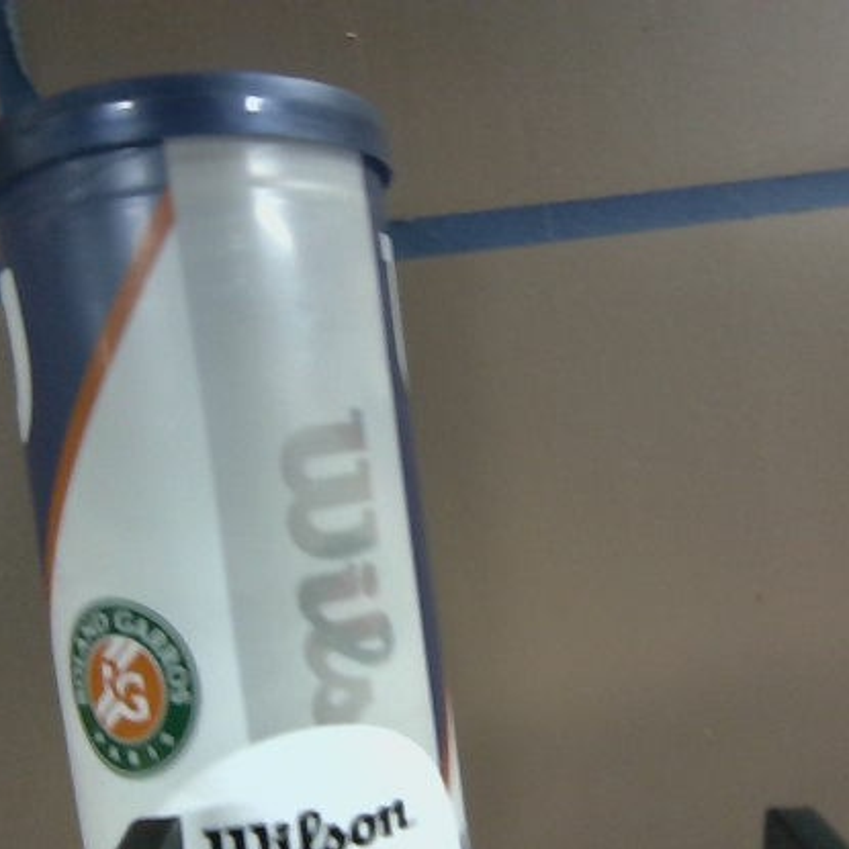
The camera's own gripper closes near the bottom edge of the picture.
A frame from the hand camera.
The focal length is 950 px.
What's the sideways correction so the jaws line up with the can at (199, 291)?
4.2 cm left
How should the TCP move vertically in its camera image, up or down, to point straight at the can at (199, 291)?
Up
